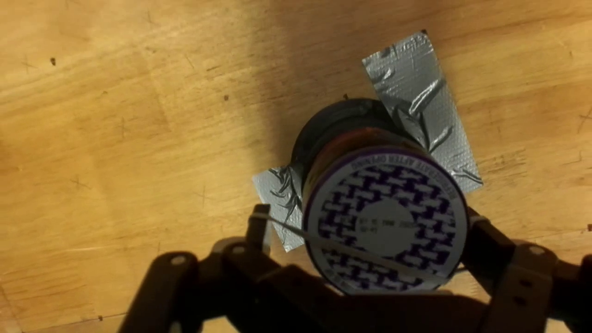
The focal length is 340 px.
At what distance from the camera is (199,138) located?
0.27 meters

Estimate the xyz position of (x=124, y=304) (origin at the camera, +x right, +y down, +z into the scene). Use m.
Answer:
(-0.161, 0.127, 0.317)

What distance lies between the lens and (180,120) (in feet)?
0.89

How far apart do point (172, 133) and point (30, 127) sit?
0.405 ft

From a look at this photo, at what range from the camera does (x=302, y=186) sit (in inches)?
10.74

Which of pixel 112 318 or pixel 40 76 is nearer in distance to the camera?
pixel 40 76

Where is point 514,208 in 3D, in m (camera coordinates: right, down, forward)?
(0.167, 0.030, 0.260)

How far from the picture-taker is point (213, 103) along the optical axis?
0.868 feet

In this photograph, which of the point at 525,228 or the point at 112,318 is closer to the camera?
the point at 525,228

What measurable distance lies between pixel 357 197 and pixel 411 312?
5.7 centimetres

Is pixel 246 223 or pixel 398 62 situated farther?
pixel 246 223

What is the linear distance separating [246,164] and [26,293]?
10.10 inches

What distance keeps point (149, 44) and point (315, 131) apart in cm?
14.2

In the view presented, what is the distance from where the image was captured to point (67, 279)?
1.039 feet

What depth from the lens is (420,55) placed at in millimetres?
241

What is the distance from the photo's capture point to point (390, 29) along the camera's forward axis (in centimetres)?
23.9

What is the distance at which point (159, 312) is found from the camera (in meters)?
0.09

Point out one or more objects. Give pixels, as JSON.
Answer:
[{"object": "pale rubber band", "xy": [351, 252]}]
